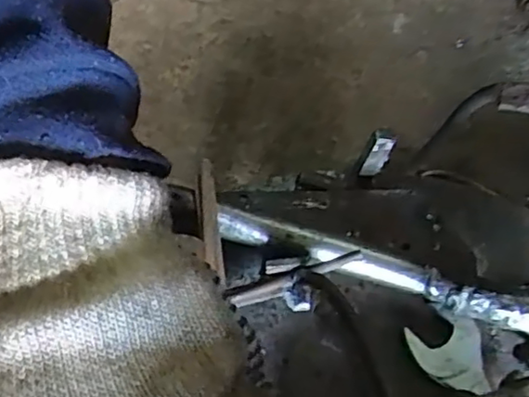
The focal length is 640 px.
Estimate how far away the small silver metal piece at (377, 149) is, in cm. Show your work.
Endpoints: (387, 128), (368, 176)
Actual span ~ 3.0 cm
Span in pixels = sqrt((387 - 368)**2 + (176 - 128)**2) = 52 px
Distance from the camera = focal length * actual span / span in pixels = 640 * 3.0 / 52 = 36.9 cm
